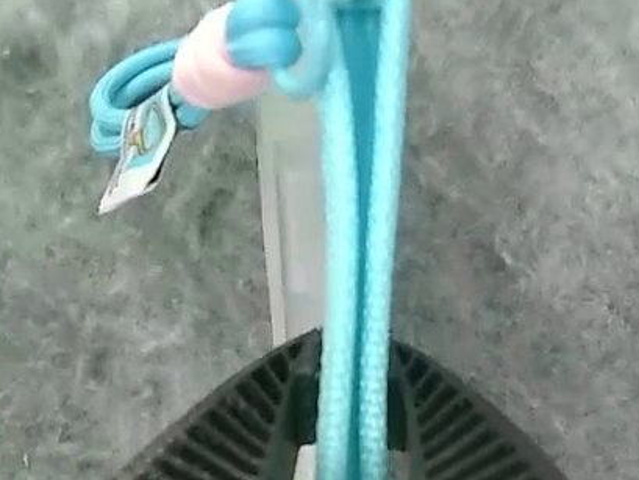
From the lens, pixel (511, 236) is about 22 centimeters away.
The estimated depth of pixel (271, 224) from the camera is 22 centimeters.
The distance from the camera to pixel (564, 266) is 22 centimeters.
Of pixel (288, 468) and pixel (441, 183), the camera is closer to pixel (288, 468).
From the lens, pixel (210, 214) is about 22 centimeters away.
